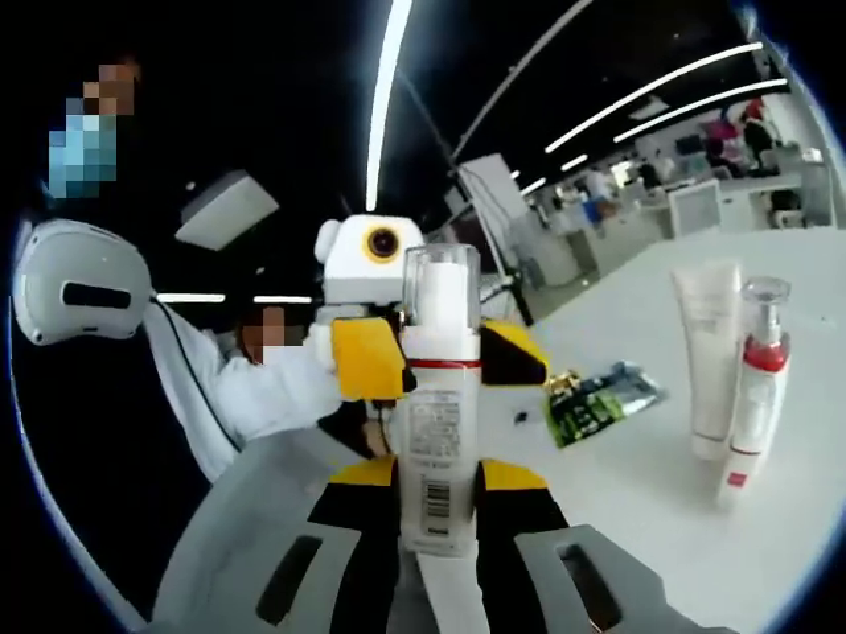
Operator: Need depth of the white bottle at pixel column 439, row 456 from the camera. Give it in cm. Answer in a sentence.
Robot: The range from the camera to the white bottle at pixel column 439, row 456 is 9 centimetres.
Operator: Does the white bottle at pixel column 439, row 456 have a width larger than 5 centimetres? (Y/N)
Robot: N
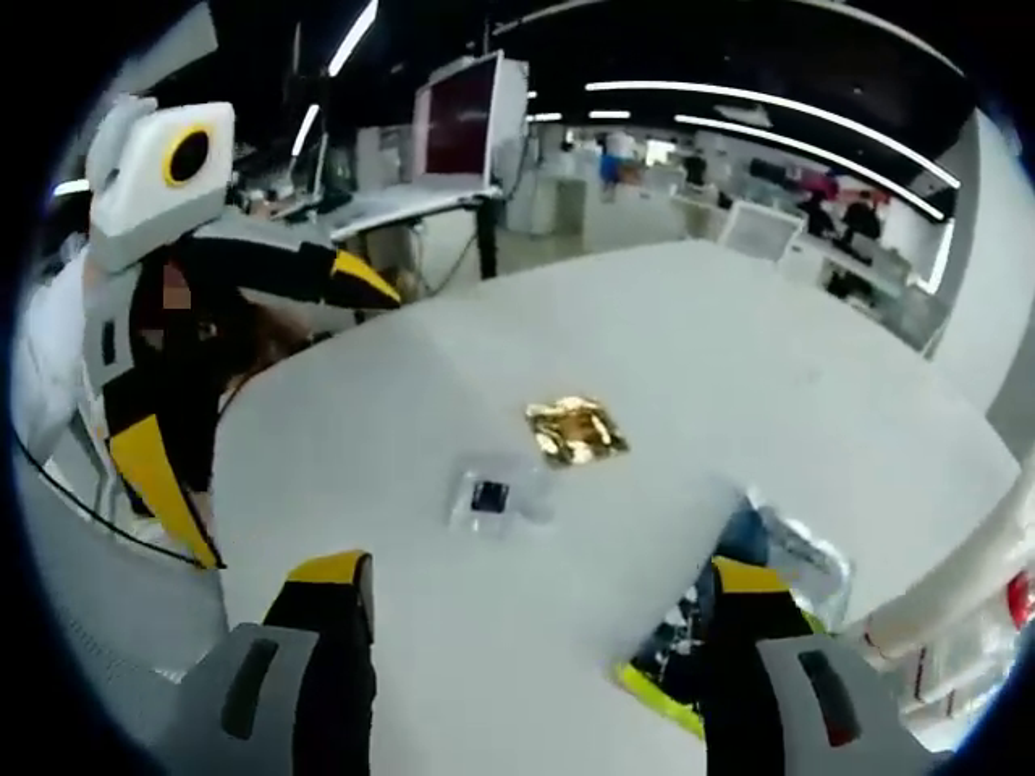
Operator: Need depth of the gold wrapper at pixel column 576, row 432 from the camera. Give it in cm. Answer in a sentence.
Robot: The range from the camera to the gold wrapper at pixel column 576, row 432 is 25 centimetres.
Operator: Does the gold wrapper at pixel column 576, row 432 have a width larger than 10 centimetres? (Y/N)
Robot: N
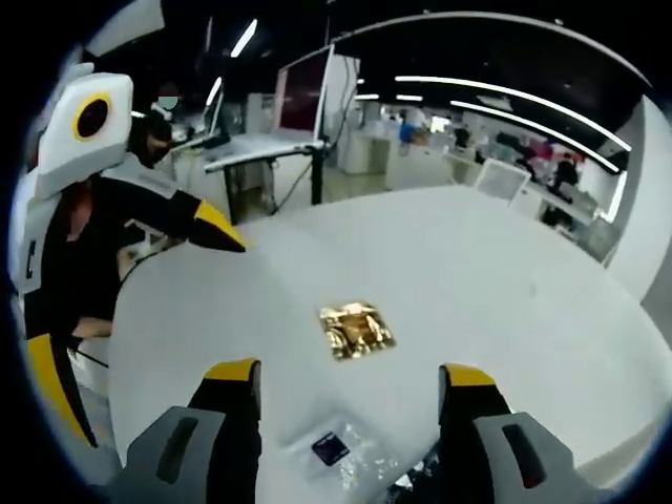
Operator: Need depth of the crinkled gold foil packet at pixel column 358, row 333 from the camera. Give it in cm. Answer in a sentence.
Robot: The range from the camera to the crinkled gold foil packet at pixel column 358, row 333 is 22 centimetres.
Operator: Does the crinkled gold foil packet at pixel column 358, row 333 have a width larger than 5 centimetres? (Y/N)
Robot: Y
